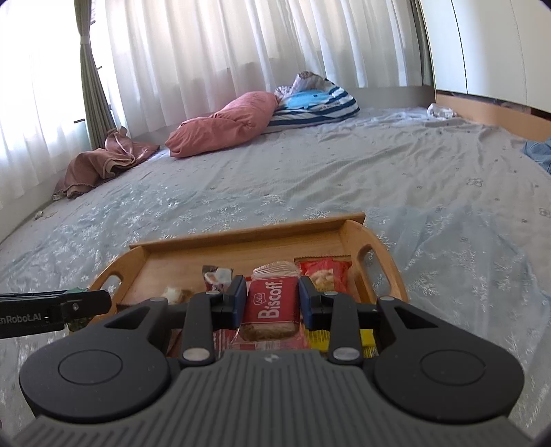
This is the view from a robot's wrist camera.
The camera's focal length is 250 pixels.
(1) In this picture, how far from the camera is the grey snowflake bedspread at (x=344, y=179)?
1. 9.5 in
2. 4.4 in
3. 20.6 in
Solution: 3. 20.6 in
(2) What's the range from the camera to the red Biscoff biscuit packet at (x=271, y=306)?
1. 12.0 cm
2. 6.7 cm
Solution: 1. 12.0 cm
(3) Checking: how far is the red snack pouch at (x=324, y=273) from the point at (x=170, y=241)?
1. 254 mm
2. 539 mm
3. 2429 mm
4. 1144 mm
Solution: 1. 254 mm
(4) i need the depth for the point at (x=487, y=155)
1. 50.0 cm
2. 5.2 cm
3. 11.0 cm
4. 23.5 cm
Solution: 1. 50.0 cm
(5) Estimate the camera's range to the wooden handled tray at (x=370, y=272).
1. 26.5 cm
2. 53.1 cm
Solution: 1. 26.5 cm
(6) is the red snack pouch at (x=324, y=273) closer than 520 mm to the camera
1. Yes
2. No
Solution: 1. Yes
